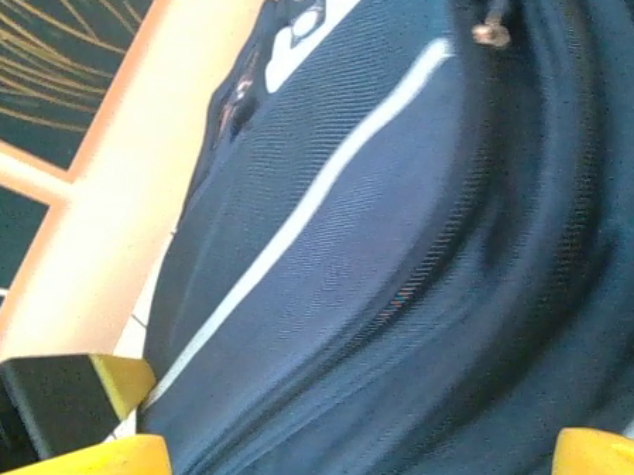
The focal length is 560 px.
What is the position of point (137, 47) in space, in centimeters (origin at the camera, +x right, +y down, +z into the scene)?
(-21.0, -22.2, 67.2)

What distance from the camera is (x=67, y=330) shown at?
2.180ft

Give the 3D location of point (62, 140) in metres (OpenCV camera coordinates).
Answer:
(-0.284, -0.108, 0.642)

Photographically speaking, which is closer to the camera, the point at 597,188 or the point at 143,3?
the point at 597,188

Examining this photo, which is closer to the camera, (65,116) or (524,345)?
(524,345)

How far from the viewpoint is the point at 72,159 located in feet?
2.130

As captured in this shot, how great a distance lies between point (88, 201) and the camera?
0.662 meters

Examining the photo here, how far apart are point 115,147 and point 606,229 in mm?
626

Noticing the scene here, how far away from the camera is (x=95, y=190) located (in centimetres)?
66.5

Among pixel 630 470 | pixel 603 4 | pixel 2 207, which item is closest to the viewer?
pixel 630 470

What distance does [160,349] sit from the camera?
28.3cm

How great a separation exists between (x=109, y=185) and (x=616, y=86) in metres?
0.615

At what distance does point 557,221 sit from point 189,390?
0.523 feet

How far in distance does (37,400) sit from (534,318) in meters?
0.207

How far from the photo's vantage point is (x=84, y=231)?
2.175ft

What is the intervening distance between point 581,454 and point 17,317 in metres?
0.675

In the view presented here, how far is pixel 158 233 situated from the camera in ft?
2.312

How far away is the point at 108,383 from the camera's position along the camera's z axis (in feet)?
0.852

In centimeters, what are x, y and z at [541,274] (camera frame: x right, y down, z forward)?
(5.6, 0.9, 13.6)

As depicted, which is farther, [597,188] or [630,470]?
[597,188]

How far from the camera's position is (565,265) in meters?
0.137

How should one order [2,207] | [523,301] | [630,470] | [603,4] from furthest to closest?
1. [2,207]
2. [603,4]
3. [523,301]
4. [630,470]

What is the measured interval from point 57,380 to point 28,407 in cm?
1.6
